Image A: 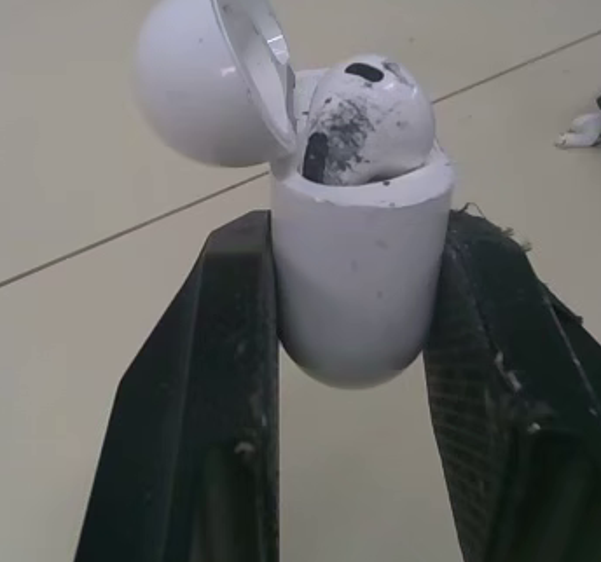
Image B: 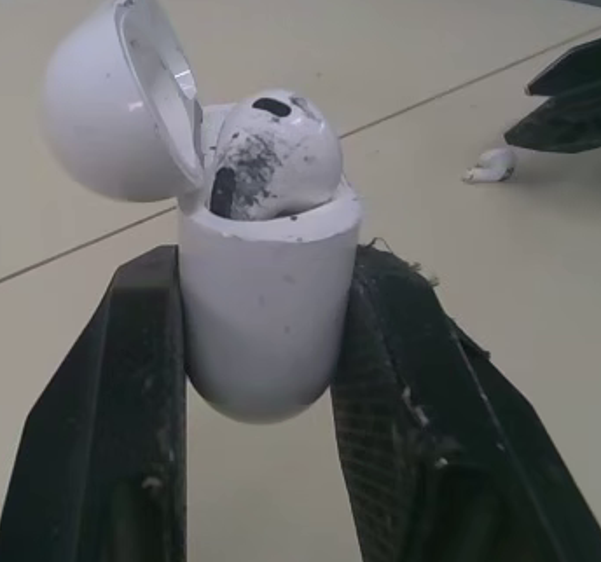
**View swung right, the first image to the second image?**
yes

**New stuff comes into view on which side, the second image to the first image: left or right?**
left

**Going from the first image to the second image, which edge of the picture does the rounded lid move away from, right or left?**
right

